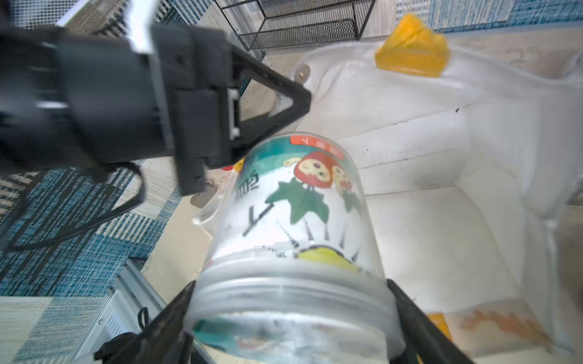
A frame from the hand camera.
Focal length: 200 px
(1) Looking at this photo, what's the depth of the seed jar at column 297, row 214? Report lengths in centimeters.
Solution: around 8.6 cm
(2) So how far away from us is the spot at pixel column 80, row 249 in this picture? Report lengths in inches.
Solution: around 19.4 in
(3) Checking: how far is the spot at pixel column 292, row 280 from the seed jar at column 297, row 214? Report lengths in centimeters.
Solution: around 2.6 cm
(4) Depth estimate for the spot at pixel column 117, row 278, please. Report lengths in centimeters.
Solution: around 56.6 cm
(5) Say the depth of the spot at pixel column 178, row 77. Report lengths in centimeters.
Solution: around 9.5 cm
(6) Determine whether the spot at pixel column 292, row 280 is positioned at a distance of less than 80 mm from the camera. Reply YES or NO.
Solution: YES
